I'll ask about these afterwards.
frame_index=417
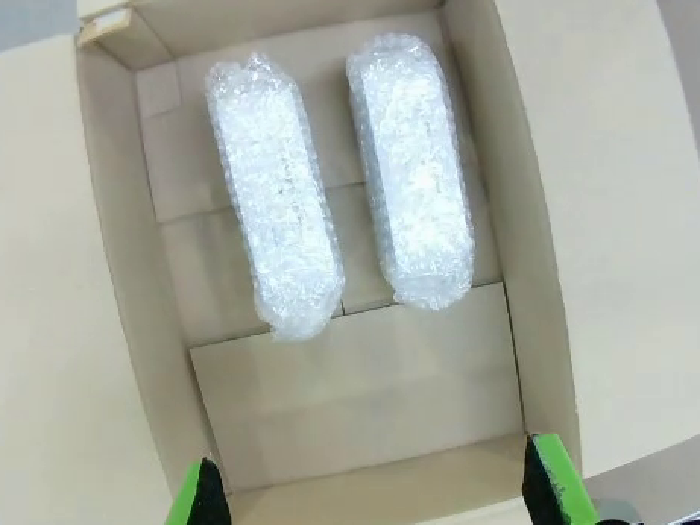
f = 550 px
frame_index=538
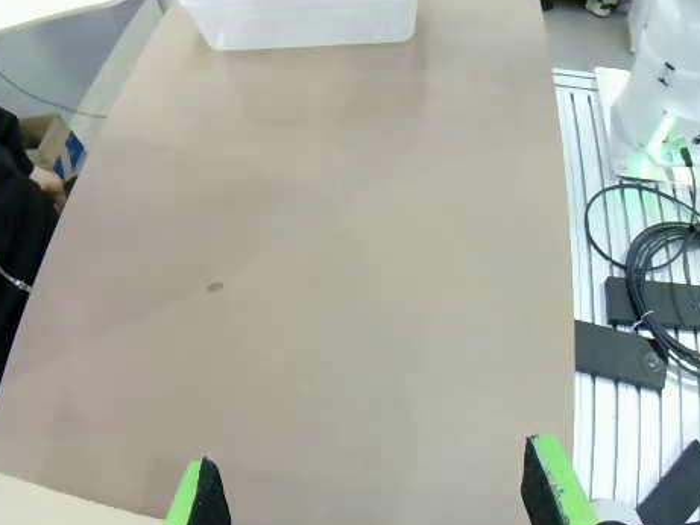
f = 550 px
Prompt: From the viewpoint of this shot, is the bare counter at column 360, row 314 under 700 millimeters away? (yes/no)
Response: Yes

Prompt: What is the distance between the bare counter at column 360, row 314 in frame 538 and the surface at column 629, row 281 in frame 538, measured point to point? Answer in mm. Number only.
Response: 368

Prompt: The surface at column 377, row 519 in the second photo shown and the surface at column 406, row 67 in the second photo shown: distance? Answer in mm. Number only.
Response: 538

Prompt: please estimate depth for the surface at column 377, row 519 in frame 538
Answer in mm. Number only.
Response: 426

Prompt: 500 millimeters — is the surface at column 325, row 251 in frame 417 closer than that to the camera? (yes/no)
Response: Yes

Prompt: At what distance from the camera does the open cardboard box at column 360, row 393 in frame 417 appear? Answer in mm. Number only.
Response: 407

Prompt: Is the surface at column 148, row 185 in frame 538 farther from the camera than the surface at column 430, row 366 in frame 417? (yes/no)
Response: Yes

